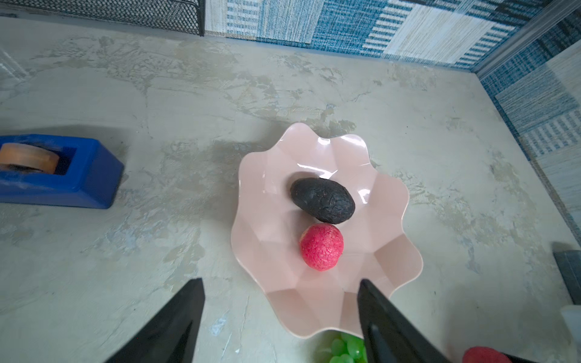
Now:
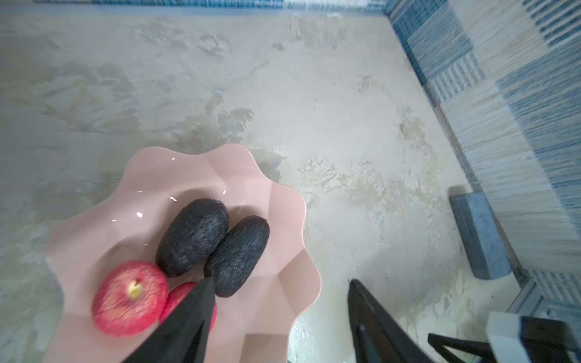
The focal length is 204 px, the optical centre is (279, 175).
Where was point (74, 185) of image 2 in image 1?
[235, 145]
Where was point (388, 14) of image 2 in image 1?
[476, 72]
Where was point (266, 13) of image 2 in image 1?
[369, 59]
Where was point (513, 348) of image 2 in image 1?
out of view
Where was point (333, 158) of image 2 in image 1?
[421, 177]
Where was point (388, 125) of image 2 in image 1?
[477, 163]
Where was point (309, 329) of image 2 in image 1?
hidden
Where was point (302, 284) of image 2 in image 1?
[401, 263]
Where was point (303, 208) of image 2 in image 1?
[406, 198]
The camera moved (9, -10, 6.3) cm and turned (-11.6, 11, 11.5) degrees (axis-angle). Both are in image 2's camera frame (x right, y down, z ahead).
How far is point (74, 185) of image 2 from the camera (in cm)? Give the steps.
In image 1: (235, 145)
Lens distortion: small
Corrected for the turn = (235, 145) rotated by (11.6, -11, -11.5) degrees = (178, 112)
Parallax in x = 178 − 74 = 104 px
Pixels from centre = 178 − 279 = -101 px
Depth = (focal length × move right − pixels from centre × move ahead) ÷ parallax = (204 × 9 − (-101) × 6.3) ÷ 104 = (1836 − (-636.3)) ÷ 104 = 2472.3 ÷ 104 = 23.8 cm
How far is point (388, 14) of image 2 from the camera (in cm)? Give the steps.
In image 1: (476, 72)
Lens distortion: small, but non-square pixels can throw off triangulation
Estimated depth ≈ 57.4 cm
